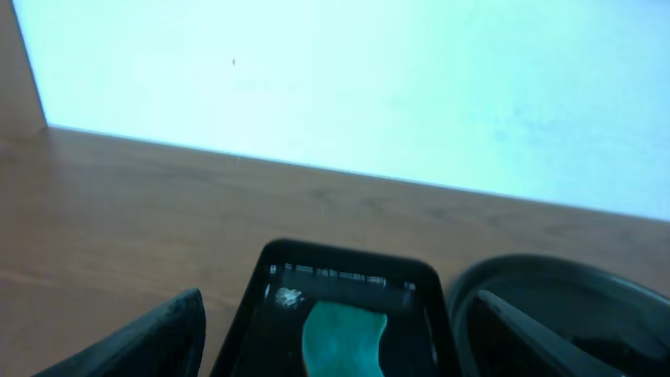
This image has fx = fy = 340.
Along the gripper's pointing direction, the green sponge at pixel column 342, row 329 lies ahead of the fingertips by 13.8 centimeters.
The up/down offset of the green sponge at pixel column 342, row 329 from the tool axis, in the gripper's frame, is 16.4 centimeters down.
